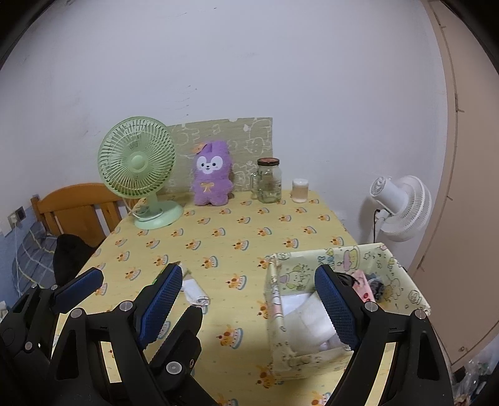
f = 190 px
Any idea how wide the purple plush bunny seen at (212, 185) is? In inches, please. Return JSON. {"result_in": 4.8}
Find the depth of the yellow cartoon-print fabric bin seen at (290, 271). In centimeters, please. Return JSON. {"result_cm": 27.2}
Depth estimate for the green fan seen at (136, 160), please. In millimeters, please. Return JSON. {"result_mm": 396}
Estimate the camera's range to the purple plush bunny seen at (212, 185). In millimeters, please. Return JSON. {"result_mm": 621}
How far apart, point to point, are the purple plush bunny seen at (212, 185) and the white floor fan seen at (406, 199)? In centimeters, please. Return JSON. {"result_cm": 75.4}
